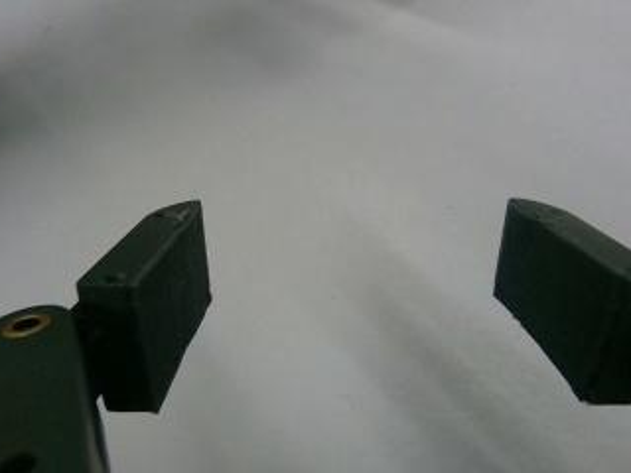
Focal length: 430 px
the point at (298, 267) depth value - 0.182 m
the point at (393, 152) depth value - 0.203 m
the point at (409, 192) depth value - 0.189 m
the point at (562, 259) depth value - 0.082 m
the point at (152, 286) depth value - 0.075 m
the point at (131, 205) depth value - 0.228 m
